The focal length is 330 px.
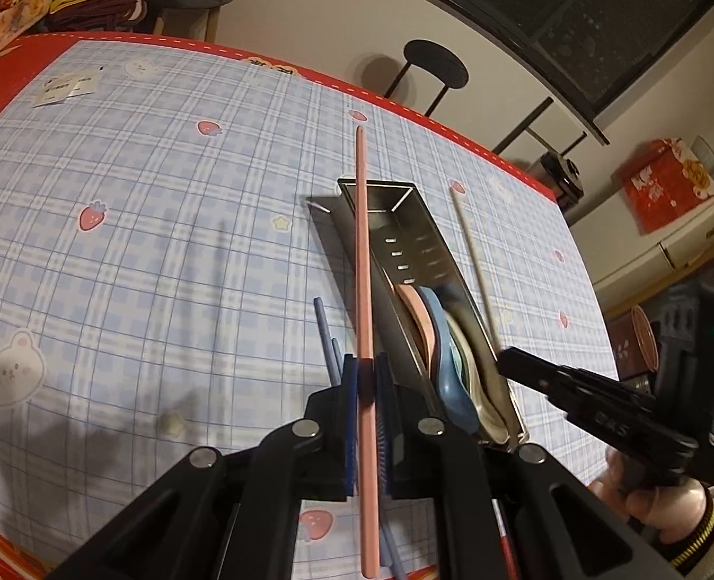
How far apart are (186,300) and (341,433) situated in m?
0.184

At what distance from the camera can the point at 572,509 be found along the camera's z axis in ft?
0.152

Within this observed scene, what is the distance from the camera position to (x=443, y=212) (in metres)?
0.412

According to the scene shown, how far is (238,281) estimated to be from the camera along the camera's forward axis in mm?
243

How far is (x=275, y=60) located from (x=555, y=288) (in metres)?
0.597

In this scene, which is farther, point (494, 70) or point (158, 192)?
point (494, 70)

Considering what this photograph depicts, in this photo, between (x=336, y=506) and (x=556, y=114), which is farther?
(x=556, y=114)

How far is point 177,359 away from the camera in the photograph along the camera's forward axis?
0.644 feet

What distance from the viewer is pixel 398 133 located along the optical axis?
0.459m

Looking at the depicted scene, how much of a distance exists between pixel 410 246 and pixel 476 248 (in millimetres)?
120

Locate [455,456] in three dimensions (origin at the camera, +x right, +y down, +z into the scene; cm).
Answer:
(2.3, 4.0, 6.9)

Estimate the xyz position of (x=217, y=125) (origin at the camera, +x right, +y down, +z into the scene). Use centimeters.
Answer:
(-15.4, -17.9, 30.2)

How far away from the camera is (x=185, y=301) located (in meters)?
0.216

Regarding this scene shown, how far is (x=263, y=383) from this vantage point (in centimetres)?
21.8

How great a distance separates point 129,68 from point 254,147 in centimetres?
24.3

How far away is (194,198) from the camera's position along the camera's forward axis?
0.255m

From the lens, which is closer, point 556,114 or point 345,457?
point 345,457

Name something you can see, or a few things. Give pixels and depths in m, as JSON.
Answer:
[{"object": "black stool", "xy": [434, 72], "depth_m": 0.910}, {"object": "steel utensil tray", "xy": [419, 242], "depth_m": 0.337}, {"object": "pink chopstick", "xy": [363, 273], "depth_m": 0.143}]
